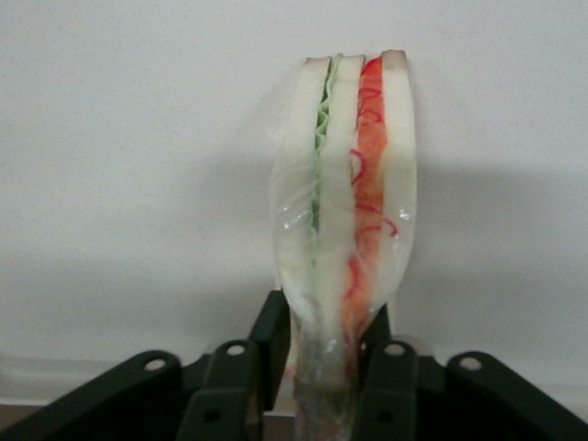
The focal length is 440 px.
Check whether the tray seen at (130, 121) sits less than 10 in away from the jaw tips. Yes
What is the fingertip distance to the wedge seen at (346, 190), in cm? 5.1 cm
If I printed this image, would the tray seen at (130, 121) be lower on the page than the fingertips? No
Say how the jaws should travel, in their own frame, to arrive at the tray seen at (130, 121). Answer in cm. Left: 9.3 cm; up: 6.8 cm; forward: 5.1 cm
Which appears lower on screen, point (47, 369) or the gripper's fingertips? Point (47, 369)
